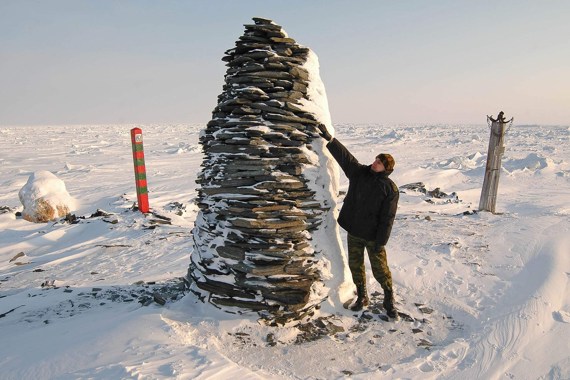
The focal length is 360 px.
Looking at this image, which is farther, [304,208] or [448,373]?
[304,208]

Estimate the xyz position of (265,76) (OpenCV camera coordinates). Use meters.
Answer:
(-0.20, -1.18, 3.78)

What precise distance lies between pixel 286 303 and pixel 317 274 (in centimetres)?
46

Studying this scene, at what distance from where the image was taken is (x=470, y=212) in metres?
8.38

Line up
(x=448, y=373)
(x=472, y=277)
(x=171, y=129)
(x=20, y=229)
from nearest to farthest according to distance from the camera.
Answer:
(x=448, y=373), (x=472, y=277), (x=20, y=229), (x=171, y=129)

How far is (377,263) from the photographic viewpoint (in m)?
3.86

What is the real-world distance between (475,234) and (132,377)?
584cm

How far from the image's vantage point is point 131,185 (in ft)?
48.2

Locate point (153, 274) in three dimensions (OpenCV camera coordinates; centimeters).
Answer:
(-202, 129, 561)

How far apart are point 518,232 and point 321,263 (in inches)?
161

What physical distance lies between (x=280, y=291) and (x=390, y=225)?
1280 mm

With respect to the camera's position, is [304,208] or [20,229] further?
[20,229]

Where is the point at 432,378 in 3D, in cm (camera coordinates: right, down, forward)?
(118, 151, 293)

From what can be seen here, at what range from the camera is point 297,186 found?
3760 mm

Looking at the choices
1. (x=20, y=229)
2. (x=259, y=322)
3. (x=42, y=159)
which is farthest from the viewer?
(x=42, y=159)

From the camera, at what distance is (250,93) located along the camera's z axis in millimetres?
3734

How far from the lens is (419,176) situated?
50.5 ft

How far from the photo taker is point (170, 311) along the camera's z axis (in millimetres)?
3699

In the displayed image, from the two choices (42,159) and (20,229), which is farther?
(42,159)

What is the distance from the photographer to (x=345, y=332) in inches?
142

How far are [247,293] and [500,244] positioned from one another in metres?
4.25

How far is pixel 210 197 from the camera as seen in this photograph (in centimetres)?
391

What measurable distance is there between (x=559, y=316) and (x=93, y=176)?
1854 cm
